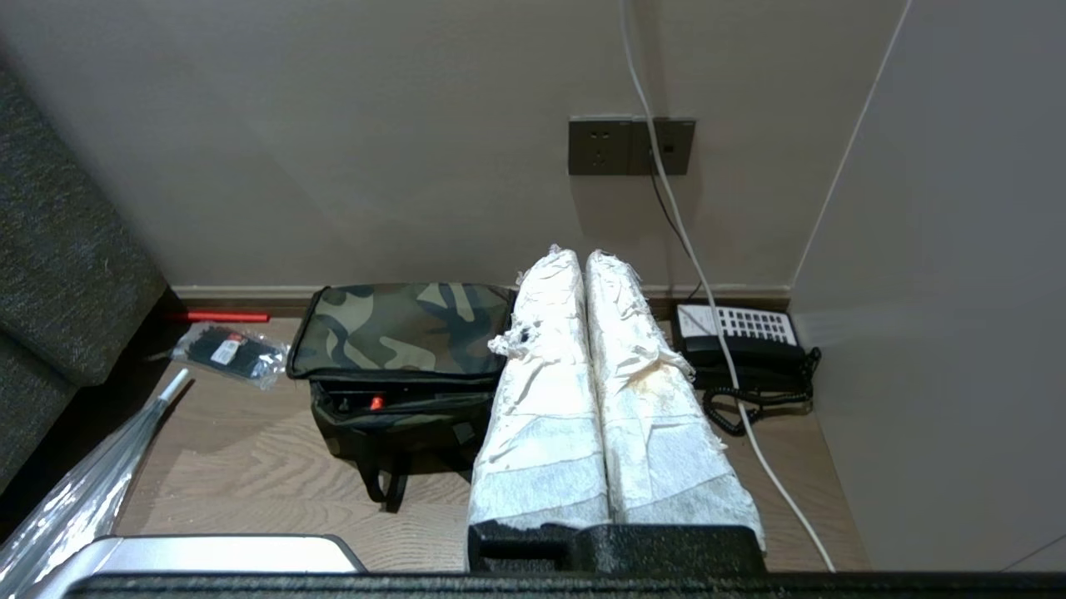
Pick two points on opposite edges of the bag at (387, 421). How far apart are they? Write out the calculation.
Actual size ≈ 33.0 cm
Endpoints: (376, 501), (407, 284)
Size in the image = √((407 - 376)² + (501 - 284)²) = 219 px
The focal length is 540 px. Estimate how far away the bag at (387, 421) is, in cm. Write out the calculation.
Depth = focal length · actual size / size in the image = 540 · 33.0 / 219 = 81.4 cm
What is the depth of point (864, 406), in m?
0.74
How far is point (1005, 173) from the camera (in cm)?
49.7
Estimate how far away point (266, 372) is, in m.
0.98
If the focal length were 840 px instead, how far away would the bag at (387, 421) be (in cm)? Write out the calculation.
Depth = focal length · actual size / size in the image = 840 · 33.0 / 219 = 126.6 cm
